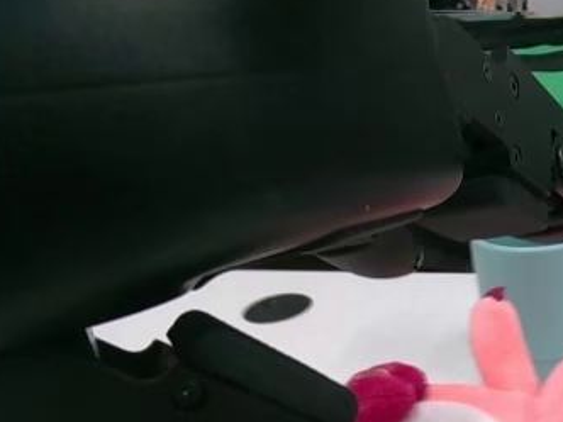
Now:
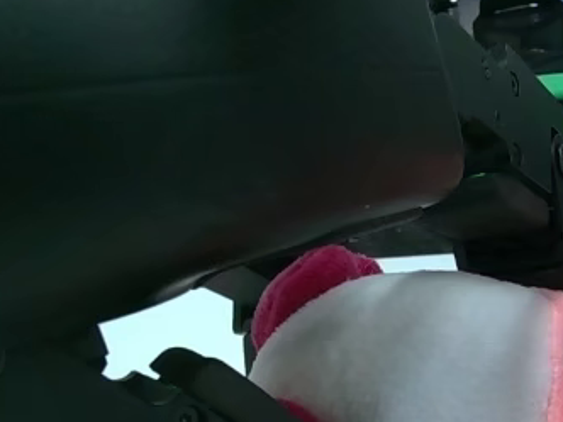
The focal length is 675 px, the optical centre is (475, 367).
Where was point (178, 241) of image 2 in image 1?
on the gripper
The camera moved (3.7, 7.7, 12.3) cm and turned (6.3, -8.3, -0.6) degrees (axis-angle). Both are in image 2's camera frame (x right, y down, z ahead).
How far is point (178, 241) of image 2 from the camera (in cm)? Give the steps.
Match in image 1: it moves with the camera, so can't triangulate
Depth ≈ 6.3 cm
